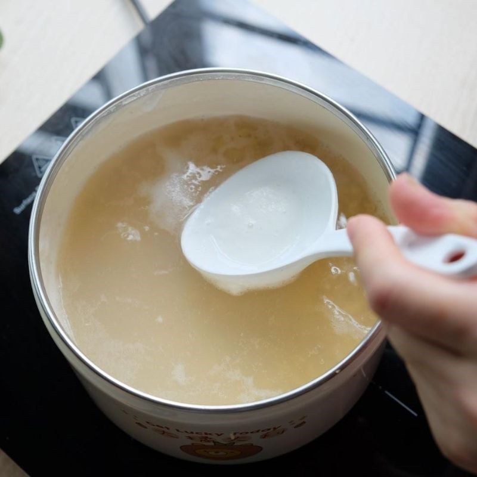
Input: how far away is the pot rim seen at x=123, y=101 from the camera in this shot
Answer in centimetres. Answer in a sentence.
Output: The pot rim seen at x=123, y=101 appears at a camera distance of 53.1 centimetres.
Input: how far away is the spot at x=424, y=310 from the camera in this shot
Answer in centimetres. Answer in a sentence.
Output: The spot at x=424, y=310 appears at a camera distance of 36.1 centimetres.
Input: how far away is the spot at x=387, y=131 from the camera in this shot
Answer in centimetres. Answer in a sentence.
Output: The spot at x=387, y=131 appears at a camera distance of 57.3 centimetres.
Input: how far away is the spot at x=70, y=307 from the camera in this shot
Answer in centimetres. Answer in a sentence.
Output: The spot at x=70, y=307 appears at a camera distance of 52.0 centimetres.
Input: how far away is the spot at x=59, y=37 from the camera in this shot
Answer in centimetres. Answer in a sentence.
Output: The spot at x=59, y=37 appears at a camera distance of 63.9 centimetres.
